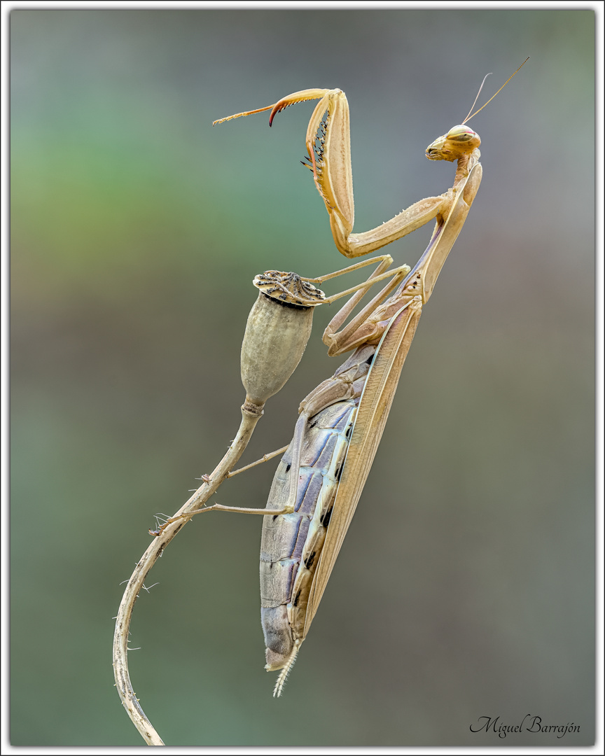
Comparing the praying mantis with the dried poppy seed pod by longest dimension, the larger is the praying mantis.
